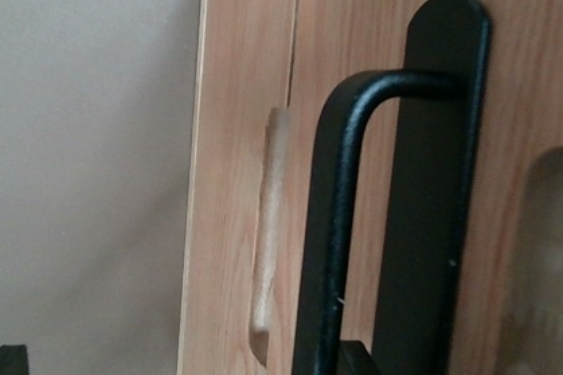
Would the gripper have to move left or right to meet the handle @ (335,274)? right
I want to know how far the handle @ (335,274) is from the camera. [centimeters] Round it. Digits only. 12
How much up or down, in tool terms, separates the jaws' aim from the handle @ (335,274) in centimeters? Round it. Digits only. Use signs: + is up. 3
